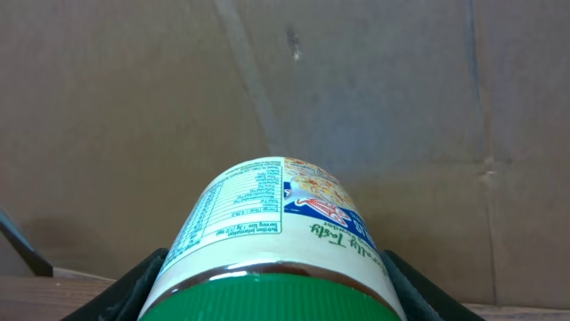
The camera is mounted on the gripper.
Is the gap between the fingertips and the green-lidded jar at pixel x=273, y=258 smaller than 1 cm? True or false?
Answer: false
